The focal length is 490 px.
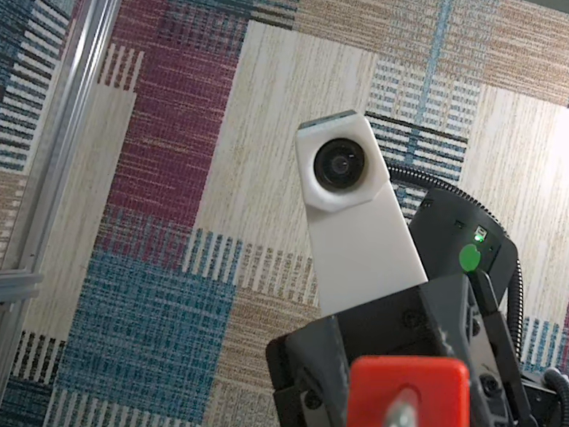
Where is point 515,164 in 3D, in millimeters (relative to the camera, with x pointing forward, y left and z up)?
(676, -344, 70)

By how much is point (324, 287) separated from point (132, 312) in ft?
2.06

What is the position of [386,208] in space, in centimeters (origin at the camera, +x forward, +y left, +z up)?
(20.7, -4.4, 0.2)

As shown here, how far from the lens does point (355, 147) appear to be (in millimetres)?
213

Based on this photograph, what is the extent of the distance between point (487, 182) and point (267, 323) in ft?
1.24

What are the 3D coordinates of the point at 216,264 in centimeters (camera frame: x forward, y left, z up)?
(76.6, 8.9, -6.8)

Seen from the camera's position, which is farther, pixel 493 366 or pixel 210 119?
pixel 210 119

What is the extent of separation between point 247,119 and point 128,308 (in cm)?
30.6

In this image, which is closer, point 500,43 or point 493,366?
point 493,366

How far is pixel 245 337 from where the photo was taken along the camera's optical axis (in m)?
0.75

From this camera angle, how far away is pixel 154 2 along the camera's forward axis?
81.2 centimetres

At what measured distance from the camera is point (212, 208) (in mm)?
771

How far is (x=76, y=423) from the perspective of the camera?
801 mm

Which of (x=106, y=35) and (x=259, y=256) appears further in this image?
(x=106, y=35)

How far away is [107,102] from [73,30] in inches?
3.89

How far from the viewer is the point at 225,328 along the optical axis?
75.9cm

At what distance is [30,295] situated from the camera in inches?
31.50

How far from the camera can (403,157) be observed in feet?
2.33

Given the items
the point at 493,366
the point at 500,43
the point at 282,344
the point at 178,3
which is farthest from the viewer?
the point at 178,3

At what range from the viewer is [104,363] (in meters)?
0.80

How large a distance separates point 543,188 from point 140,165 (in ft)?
1.96

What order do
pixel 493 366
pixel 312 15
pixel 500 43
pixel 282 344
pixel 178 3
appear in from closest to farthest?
pixel 493 366 < pixel 282 344 < pixel 500 43 < pixel 312 15 < pixel 178 3

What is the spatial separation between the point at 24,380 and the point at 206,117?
1.417 ft
